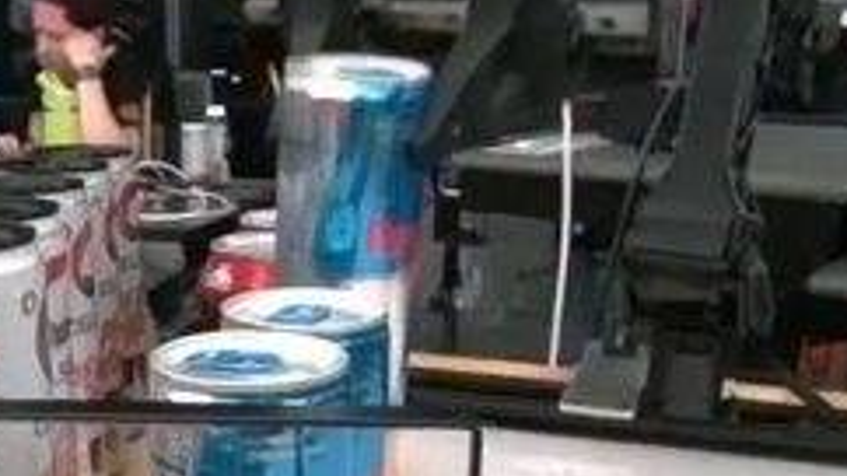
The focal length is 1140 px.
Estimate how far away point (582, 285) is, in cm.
114.4
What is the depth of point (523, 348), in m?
1.163
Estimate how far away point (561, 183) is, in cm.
113.1
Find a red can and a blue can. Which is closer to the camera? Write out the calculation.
Red can: at (246, 260), depth ≈ 51.1 cm
Blue can: at (355, 96), depth ≈ 36.7 cm
Comparison: 36.7 < 51.1
Closer to the camera: blue can
